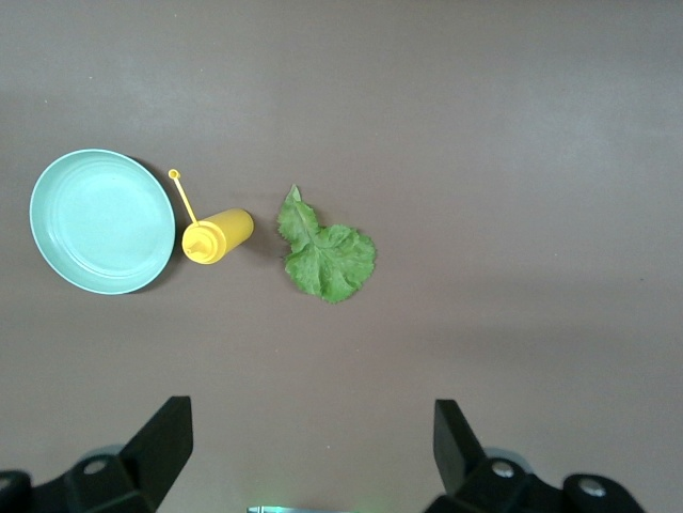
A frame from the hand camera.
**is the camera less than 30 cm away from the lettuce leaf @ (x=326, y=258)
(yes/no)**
No.

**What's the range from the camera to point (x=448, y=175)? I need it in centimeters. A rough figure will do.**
About 56 cm from the camera.

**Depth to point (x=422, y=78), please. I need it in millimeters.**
Roughly 532 mm.

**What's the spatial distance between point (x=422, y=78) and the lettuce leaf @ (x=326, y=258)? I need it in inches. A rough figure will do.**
Around 11 in, point to point.

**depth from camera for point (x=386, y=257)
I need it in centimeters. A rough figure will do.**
Close to 58 cm.

